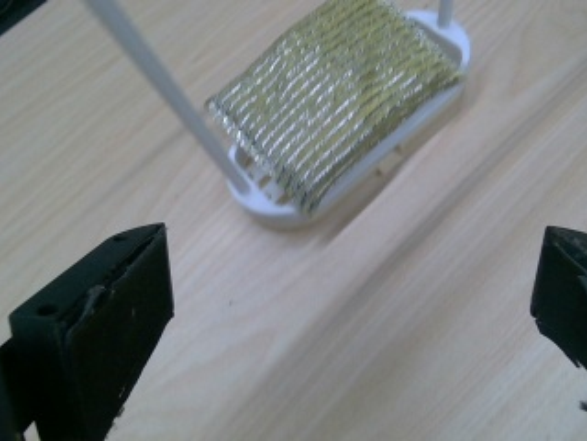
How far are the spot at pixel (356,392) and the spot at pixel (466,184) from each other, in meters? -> approximately 0.128m
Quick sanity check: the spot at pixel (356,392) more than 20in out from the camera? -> no
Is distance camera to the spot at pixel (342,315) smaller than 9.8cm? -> no
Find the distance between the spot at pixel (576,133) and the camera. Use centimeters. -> approximately 21.8cm
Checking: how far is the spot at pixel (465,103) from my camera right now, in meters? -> approximately 0.240m
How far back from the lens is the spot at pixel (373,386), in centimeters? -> approximately 19.7cm
